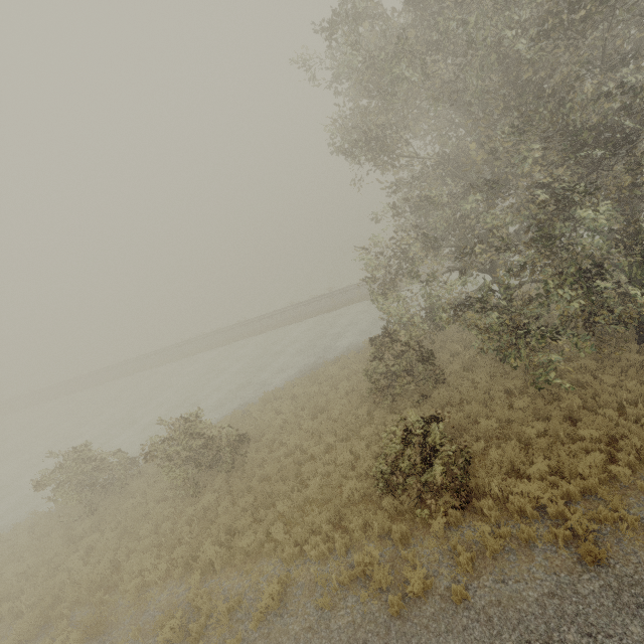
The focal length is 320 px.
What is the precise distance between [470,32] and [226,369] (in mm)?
24913

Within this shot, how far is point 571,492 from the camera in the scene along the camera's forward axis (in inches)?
303

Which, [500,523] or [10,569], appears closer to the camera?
[500,523]

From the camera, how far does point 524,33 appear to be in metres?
7.39

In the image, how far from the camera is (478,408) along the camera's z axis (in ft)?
36.5

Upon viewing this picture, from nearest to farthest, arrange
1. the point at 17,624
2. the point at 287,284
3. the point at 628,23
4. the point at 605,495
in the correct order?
the point at 605,495, the point at 628,23, the point at 17,624, the point at 287,284

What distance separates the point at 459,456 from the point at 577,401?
3991 millimetres

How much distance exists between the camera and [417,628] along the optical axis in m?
6.43

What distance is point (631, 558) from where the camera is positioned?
6293 millimetres

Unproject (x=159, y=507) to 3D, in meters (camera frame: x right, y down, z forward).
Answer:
(-6.31, 7.21, 12.51)

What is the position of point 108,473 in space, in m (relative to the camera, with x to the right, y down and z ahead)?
(-9.10, 6.44, 13.70)

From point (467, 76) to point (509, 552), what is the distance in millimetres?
11703

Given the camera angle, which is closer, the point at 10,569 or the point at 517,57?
the point at 517,57

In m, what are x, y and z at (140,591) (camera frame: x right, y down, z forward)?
(-5.38, 7.97, 9.53)

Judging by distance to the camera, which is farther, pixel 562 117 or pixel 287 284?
pixel 287 284

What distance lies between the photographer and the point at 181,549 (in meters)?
9.95

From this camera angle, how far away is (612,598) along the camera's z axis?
19.3 feet

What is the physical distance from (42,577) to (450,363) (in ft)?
57.7

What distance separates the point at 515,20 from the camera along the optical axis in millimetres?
7590

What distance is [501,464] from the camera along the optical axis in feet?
30.3

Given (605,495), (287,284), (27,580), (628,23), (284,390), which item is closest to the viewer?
(605,495)
